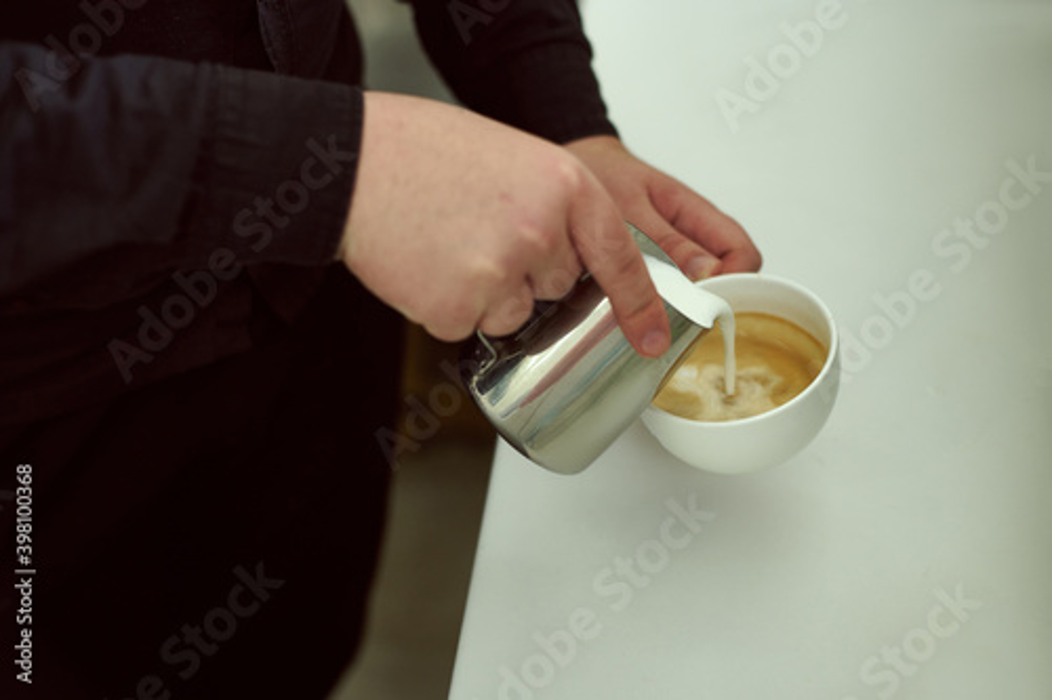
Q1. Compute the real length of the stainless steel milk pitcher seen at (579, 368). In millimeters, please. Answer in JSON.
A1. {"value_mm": 117}

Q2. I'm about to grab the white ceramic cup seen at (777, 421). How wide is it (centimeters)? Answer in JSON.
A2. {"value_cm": 10}

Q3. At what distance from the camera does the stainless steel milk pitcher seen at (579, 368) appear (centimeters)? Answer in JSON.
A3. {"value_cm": 71}

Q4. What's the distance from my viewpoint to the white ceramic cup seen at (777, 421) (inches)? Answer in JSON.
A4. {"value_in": 28}

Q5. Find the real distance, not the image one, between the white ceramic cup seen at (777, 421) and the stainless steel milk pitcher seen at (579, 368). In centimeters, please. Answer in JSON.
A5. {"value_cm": 10}

